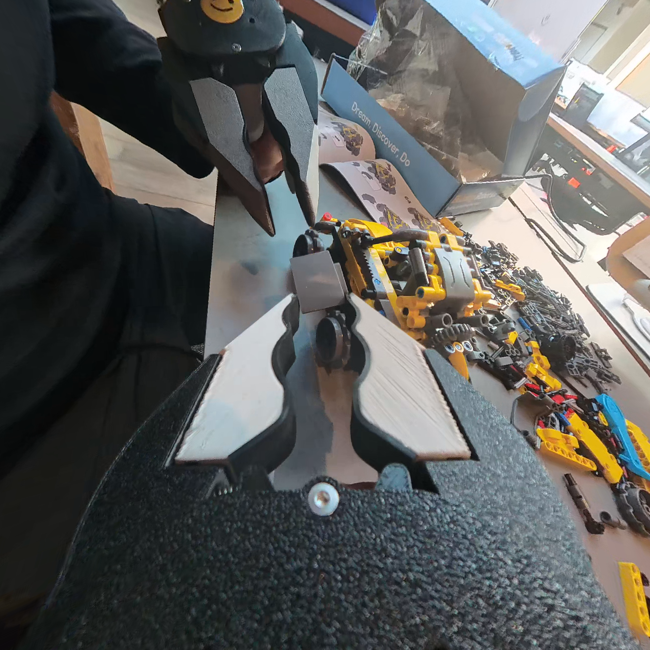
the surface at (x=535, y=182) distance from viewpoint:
321 centimetres
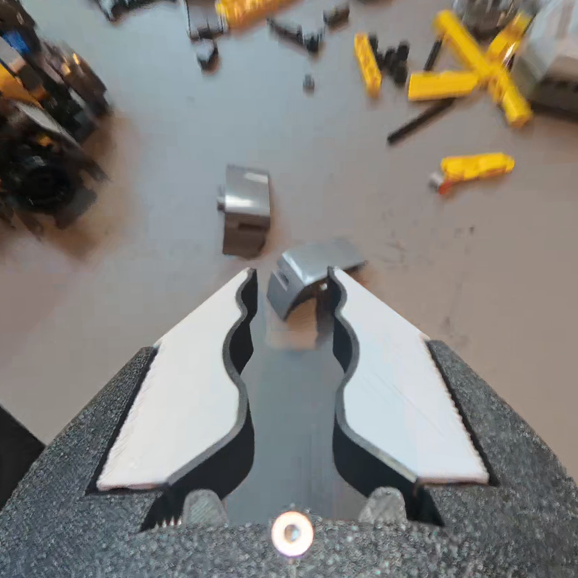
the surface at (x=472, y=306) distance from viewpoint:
18 centimetres
